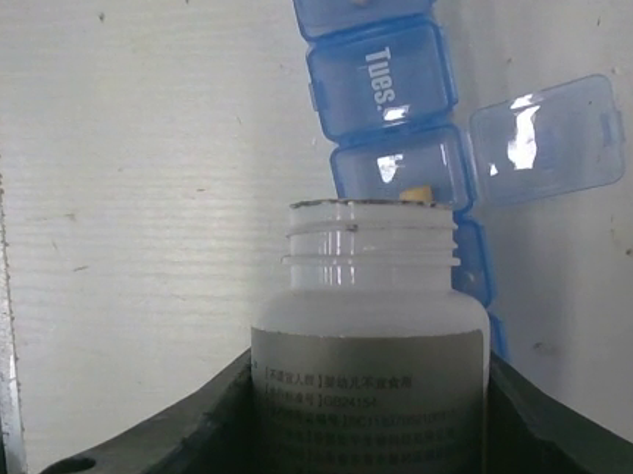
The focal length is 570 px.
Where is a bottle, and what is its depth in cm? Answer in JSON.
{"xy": [370, 354], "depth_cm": 9.9}
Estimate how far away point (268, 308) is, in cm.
11.0
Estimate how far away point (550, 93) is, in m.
0.149
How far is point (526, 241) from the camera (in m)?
0.186
